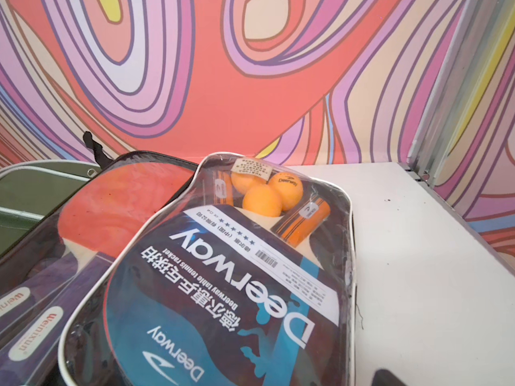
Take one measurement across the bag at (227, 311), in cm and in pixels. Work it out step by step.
Real span: about 18.2 cm
Opposite edges: (77, 307), (353, 315)
Span in the image = sqrt((353 - 77)^2 + (315 - 307)^2) = 276 px
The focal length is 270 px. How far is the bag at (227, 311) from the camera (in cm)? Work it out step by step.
Depth = focal length * real span / span in the image = 270 * 18.2 / 276 = 17.8 cm
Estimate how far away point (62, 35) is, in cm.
35.0
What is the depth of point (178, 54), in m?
0.365
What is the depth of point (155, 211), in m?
0.265
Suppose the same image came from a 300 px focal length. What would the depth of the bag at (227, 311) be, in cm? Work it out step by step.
Depth = focal length * real span / span in the image = 300 * 18.2 / 276 = 19.8 cm
